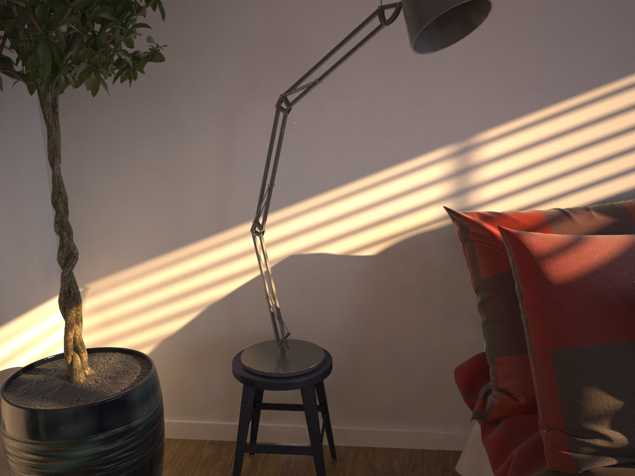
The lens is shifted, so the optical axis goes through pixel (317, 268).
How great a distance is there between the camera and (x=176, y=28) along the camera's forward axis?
73.2 inches

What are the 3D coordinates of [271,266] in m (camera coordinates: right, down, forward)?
(-0.17, -0.01, 2.04)

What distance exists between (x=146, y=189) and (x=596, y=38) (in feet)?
5.26

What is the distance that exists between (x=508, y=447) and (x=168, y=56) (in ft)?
5.39

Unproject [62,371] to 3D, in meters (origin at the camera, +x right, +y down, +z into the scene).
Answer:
(-0.76, 0.31, 1.63)

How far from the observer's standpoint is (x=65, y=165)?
2.01 m

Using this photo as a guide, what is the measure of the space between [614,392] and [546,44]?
1131mm

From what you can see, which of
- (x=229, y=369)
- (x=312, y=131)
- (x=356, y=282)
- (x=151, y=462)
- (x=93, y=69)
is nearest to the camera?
(x=93, y=69)

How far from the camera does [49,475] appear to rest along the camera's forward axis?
143cm

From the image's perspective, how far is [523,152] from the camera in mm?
1858

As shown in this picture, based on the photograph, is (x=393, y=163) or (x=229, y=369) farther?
(x=229, y=369)

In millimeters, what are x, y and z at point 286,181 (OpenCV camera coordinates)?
(-112, -310, 1955)

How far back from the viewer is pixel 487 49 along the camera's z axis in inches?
70.4

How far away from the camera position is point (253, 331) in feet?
6.93

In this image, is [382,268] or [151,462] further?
[382,268]

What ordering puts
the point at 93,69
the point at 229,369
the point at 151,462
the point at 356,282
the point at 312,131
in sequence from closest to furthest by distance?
the point at 93,69 → the point at 151,462 → the point at 312,131 → the point at 356,282 → the point at 229,369

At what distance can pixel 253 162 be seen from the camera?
6.40ft

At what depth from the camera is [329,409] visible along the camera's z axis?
2168 millimetres

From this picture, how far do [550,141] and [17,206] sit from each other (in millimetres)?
1810

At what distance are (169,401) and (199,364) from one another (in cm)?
22

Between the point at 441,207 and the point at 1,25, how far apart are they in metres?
1.38

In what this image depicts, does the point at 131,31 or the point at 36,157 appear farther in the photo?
the point at 36,157

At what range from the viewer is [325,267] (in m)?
2.02
